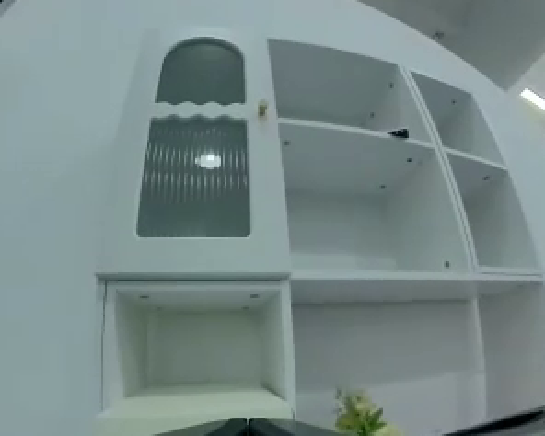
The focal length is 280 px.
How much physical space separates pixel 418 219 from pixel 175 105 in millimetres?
605

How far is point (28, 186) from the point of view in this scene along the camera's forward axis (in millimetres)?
638

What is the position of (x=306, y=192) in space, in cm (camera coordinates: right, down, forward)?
(9.5, -7.3, 78.9)

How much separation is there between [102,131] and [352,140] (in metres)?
0.69

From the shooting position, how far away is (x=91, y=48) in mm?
946

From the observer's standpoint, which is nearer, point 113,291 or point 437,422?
point 113,291

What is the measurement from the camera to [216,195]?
0.45 m

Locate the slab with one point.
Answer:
(196,403)

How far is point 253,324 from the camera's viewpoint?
579mm

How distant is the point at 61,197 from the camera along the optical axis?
0.64 meters

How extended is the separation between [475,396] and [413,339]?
29.9 cm

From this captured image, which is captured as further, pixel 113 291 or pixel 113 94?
pixel 113 94

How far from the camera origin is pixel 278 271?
0.40 m

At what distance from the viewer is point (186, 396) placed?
0.36 m

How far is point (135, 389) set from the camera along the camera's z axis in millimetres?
385

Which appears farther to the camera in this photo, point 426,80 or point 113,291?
point 426,80

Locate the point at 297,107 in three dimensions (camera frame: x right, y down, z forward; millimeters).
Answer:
(81, -352, 892)

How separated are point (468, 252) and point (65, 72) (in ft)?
4.49
